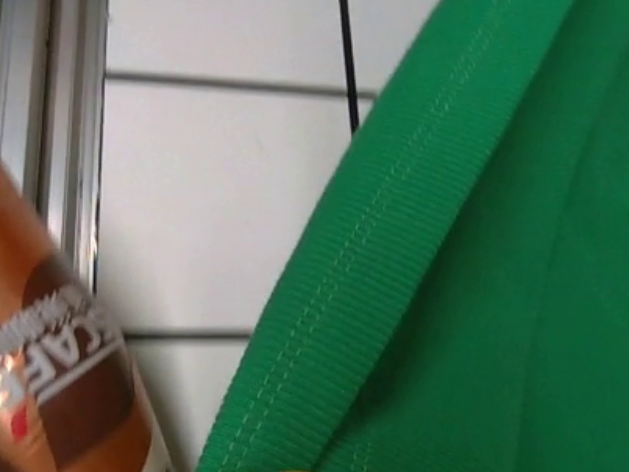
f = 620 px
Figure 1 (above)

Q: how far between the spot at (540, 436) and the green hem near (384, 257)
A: About 130 mm
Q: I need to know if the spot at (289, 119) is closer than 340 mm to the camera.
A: Yes
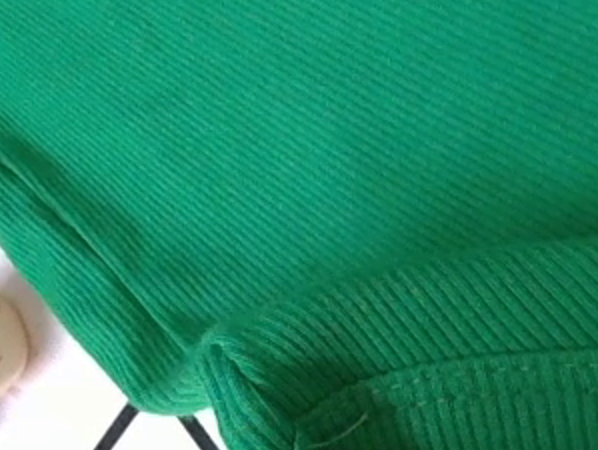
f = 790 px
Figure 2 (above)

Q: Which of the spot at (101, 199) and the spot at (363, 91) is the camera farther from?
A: The spot at (101, 199)
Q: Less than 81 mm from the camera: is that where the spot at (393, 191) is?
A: No
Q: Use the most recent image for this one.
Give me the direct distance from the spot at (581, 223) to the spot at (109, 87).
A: About 104 mm
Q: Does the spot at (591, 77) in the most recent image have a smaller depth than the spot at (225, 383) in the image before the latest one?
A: Yes
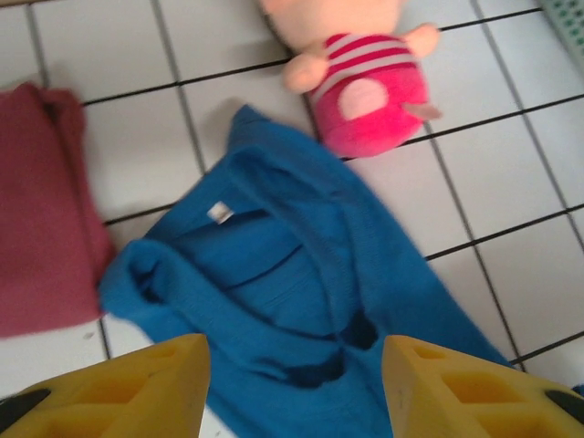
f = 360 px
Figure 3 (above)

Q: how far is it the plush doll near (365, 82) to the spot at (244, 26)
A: About 143 mm
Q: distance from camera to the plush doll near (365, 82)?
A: About 241 mm
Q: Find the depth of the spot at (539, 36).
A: About 357 mm
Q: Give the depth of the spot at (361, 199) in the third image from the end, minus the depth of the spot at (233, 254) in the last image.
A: -147 mm
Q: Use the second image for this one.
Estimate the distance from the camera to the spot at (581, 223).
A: About 118 mm
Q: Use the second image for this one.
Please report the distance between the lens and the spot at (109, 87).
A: About 173 mm
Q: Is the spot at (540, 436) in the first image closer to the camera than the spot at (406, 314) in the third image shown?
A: Yes
